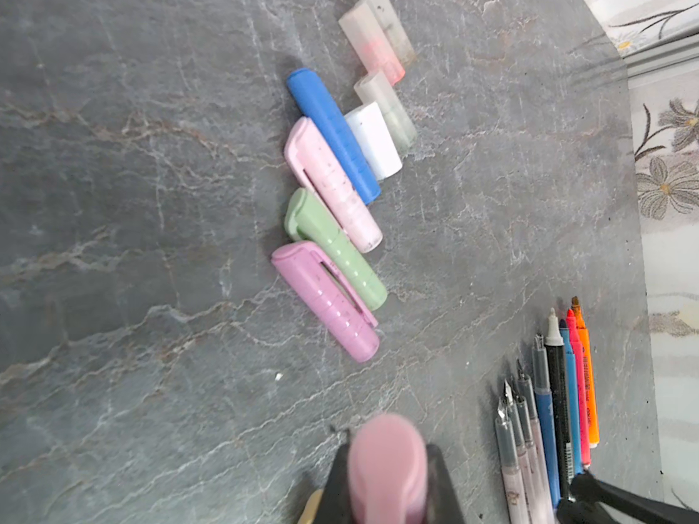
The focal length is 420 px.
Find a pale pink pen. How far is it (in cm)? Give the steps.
Position in the image: (387, 454)
Endpoints: (352, 508), (425, 508)
Size in pixels = 425 − 352 = 73 px
True size ≈ 1.2 cm
Depth = focal length × true size / size in pixels = 420 × 1.2 / 73 = 6.9 cm
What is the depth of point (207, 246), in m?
0.135
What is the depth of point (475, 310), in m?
0.256
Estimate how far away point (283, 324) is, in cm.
15.4
